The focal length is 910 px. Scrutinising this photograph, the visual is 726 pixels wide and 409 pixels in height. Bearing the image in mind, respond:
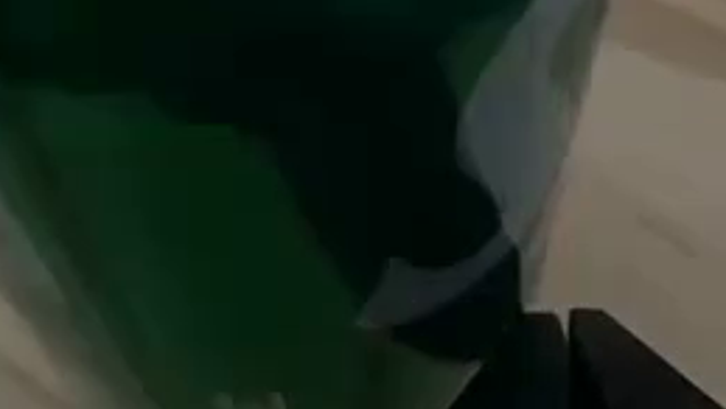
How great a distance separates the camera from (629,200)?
0.564 feet

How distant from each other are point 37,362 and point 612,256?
0.102 m

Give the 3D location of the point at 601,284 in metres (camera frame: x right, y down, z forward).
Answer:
(0.043, 0.015, 0.162)

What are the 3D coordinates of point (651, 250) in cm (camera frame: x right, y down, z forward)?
(5.4, 0.9, 16.5)

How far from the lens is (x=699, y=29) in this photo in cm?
19.6

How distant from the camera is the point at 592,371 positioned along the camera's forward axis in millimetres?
82

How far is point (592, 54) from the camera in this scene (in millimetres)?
189

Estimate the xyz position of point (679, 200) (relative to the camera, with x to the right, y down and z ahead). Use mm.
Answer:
(61, -1, 171)

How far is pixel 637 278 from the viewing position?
0.163 m

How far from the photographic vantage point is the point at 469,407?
0.077m

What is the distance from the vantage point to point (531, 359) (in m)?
0.087

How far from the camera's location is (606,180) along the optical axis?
175 millimetres

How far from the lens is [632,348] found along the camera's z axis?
8.9 cm
